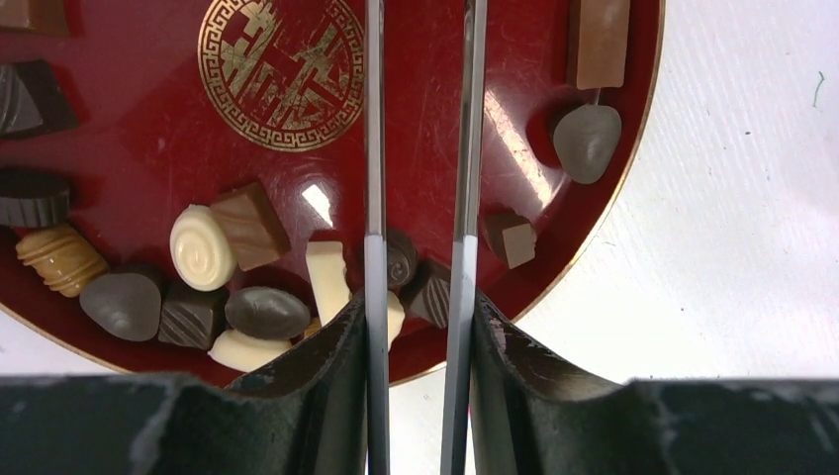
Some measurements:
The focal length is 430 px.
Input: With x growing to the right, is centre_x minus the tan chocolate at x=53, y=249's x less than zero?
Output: no
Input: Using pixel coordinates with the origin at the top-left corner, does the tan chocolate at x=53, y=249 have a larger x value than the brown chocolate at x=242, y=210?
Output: no
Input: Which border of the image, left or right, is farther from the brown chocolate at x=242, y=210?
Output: right
